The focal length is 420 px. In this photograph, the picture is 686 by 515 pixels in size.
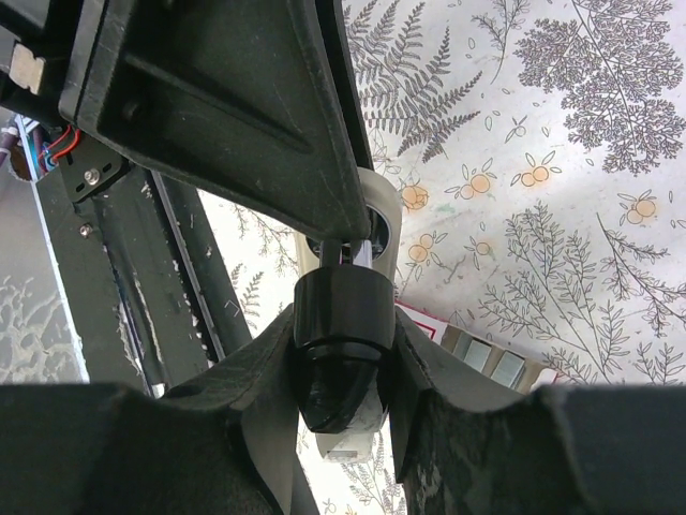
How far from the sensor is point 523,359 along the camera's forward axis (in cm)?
25.1

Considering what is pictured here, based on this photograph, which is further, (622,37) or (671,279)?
(622,37)

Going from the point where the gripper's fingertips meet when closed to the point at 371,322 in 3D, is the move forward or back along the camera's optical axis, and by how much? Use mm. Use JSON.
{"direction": "back", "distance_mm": 42}

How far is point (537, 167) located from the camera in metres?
0.26

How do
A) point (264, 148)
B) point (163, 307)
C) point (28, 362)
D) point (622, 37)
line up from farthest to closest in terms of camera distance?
point (28, 362) > point (163, 307) > point (622, 37) > point (264, 148)

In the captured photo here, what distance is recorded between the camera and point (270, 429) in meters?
0.07

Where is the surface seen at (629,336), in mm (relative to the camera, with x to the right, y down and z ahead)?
(162, 42, 238)

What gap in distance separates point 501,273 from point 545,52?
147mm

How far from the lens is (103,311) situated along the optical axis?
14.33 inches

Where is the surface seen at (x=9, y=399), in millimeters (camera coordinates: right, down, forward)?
(-27, 11, 34)

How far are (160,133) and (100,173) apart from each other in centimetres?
31.7

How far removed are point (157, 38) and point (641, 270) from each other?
264 mm

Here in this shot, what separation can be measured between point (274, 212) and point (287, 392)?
0.192 ft

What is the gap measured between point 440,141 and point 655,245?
0.471ft

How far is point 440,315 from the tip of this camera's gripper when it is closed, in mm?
140

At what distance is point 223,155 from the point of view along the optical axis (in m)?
0.12

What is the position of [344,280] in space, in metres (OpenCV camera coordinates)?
(-0.001, 0.005, 0.113)

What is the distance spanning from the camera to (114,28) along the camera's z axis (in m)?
0.09

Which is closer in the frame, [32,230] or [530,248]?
[530,248]

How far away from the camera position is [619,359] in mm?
239

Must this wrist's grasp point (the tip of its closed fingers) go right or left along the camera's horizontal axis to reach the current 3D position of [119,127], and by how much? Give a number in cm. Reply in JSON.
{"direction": "left", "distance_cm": 5.8}

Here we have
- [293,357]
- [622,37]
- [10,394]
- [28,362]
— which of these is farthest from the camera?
[28,362]

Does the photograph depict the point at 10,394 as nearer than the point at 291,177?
Yes

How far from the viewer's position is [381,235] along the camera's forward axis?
137mm

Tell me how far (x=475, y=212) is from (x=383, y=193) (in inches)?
6.16

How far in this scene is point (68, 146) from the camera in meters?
0.39

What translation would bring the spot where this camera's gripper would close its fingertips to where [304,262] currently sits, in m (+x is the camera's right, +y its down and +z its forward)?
(-0.014, -0.019, 0.002)
